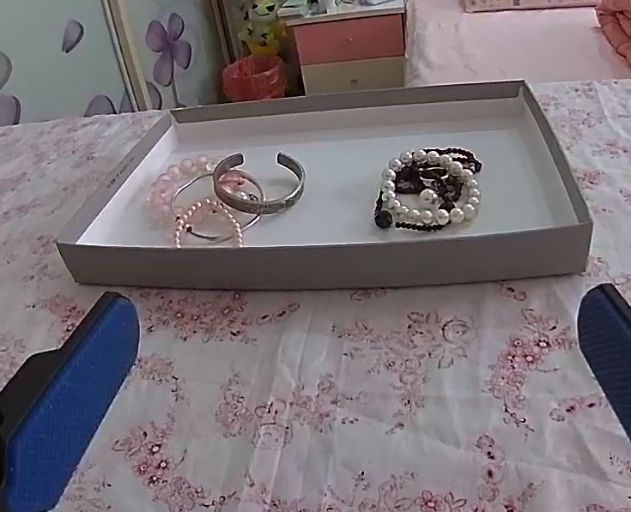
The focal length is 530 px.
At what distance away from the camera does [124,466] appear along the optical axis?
227 mm

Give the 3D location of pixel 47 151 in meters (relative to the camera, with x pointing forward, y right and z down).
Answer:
(0.540, -0.306, -0.104)

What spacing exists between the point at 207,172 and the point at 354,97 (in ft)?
0.46

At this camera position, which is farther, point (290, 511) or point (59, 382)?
point (290, 511)

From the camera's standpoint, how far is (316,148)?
16.90 inches

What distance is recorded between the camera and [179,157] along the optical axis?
46.1 cm

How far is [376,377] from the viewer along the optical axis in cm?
24.8

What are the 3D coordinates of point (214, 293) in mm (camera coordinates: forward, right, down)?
(316, -61, 24)

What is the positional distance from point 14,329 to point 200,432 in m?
0.17

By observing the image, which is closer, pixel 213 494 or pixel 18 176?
pixel 213 494

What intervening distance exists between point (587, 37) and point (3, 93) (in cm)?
161.6

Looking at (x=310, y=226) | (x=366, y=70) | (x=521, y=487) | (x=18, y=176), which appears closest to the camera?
(x=521, y=487)

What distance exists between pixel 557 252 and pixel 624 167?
0.441 ft

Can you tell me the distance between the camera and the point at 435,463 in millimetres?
206

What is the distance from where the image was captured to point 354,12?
1863mm

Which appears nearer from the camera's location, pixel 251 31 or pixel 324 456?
pixel 324 456

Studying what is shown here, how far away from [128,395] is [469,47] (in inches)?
55.92

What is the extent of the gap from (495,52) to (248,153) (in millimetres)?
1150

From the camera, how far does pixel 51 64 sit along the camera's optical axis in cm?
126.3

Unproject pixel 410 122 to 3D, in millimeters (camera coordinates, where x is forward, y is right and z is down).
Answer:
(434, 81, -113)

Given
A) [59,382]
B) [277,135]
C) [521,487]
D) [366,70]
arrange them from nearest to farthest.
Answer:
[59,382] → [521,487] → [277,135] → [366,70]

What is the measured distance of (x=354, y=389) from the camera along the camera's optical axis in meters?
0.24

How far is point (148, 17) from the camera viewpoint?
5.519 ft
